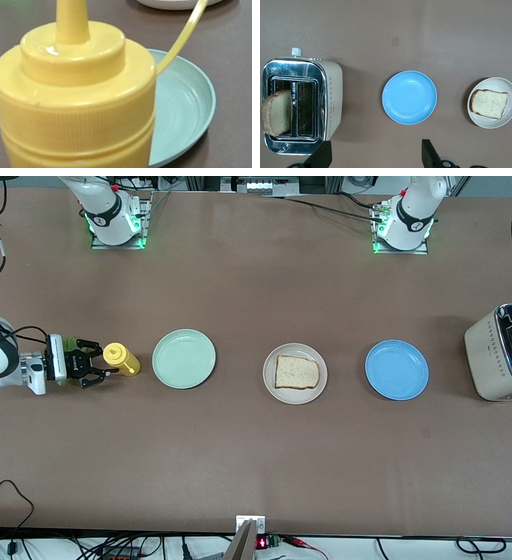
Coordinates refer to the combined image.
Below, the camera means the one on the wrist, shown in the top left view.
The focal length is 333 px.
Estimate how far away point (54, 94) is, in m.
0.097
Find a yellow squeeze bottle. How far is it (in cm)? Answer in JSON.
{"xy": [73, 157], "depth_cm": 10.1}
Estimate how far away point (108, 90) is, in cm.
9.8
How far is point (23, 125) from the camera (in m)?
0.100
